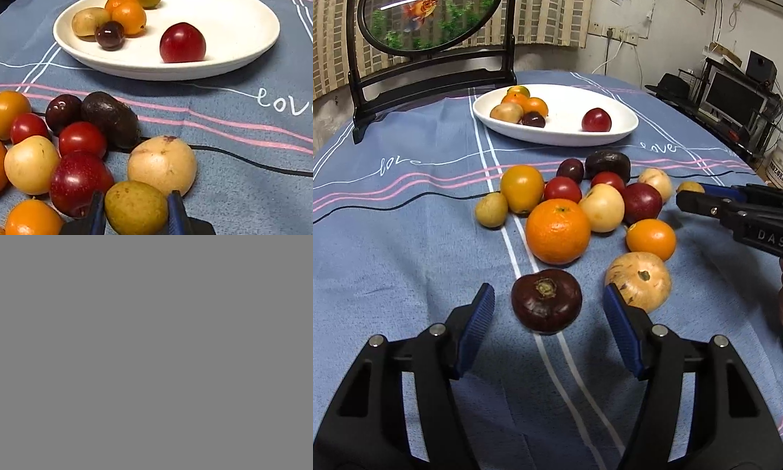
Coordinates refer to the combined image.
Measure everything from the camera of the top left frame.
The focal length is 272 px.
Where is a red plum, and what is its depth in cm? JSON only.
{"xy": [182, 43], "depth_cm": 21.9}
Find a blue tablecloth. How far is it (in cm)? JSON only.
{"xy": [296, 195], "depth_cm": 14.7}
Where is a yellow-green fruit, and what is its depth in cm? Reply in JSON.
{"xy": [137, 209], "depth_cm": 10.9}
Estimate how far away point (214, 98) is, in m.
0.219
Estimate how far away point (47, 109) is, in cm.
19.9
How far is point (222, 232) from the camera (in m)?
0.140
